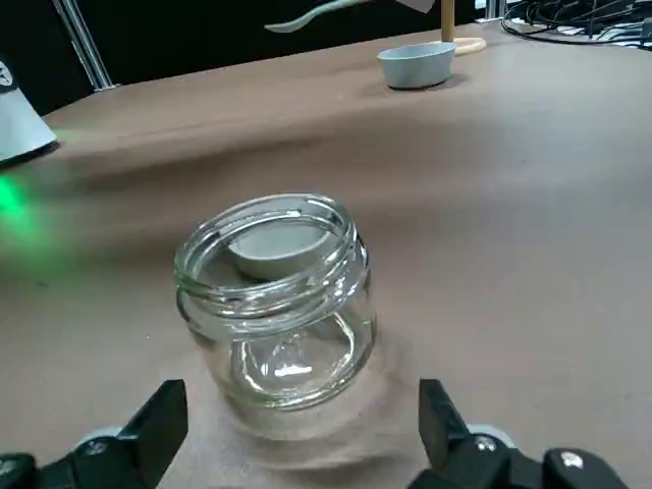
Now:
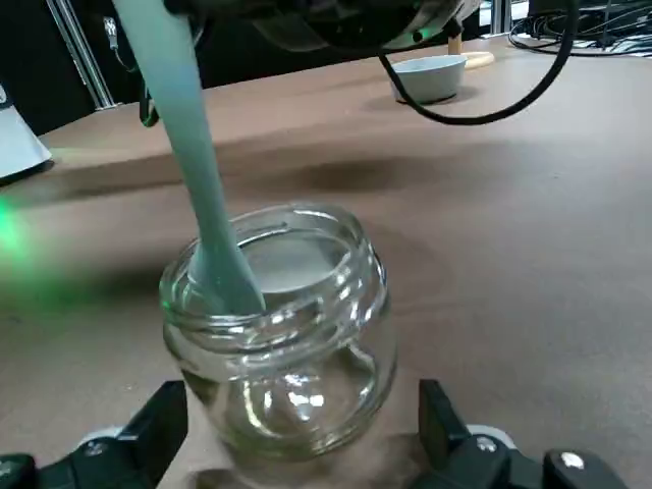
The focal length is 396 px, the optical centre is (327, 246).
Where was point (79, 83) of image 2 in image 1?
[78, 65]
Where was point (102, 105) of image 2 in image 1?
[100, 86]
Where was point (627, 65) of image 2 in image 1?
[611, 54]
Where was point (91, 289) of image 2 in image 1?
[106, 260]
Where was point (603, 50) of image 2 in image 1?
[590, 38]
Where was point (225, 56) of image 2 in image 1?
[223, 39]
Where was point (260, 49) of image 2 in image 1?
[257, 32]
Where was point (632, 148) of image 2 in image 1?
[600, 134]
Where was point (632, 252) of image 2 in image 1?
[584, 226]
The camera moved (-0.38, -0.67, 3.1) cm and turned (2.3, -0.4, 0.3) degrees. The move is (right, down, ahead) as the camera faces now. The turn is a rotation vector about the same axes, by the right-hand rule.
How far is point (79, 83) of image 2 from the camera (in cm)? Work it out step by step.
In image 1: (78, 65)
Lens distortion: small
With the camera's turn undone = (78, 65) rotated by (-2.3, 0.4, -0.3) degrees = (85, 86)
Disparity in x = 85 − 79 = 6 px, too small to triangulate
Estimated depth ≈ 106.5 cm
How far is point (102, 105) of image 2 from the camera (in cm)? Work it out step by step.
In image 1: (100, 86)
Lens distortion: small
With the camera's turn undone = (100, 86) rotated by (-2.3, 0.4, -0.3) degrees = (106, 106)
Disparity in x = 106 − 102 = 4 px, too small to triangulate
Estimated depth ≈ 112.5 cm
